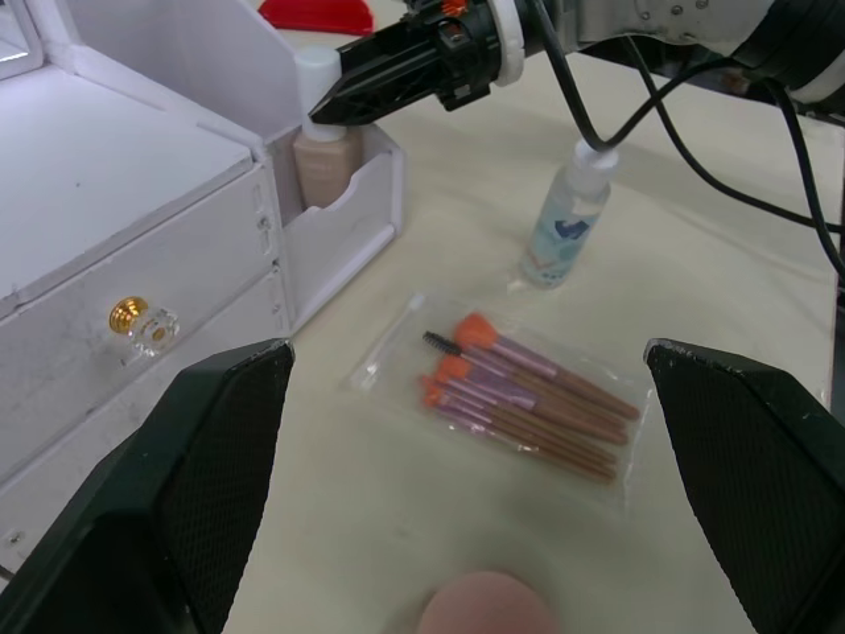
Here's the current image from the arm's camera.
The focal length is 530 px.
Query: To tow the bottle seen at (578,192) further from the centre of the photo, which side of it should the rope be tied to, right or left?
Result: Right.
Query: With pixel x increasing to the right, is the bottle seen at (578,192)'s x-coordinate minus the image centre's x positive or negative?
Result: Positive.
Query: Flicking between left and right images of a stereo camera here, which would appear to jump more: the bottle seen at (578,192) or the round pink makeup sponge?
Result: The round pink makeup sponge.
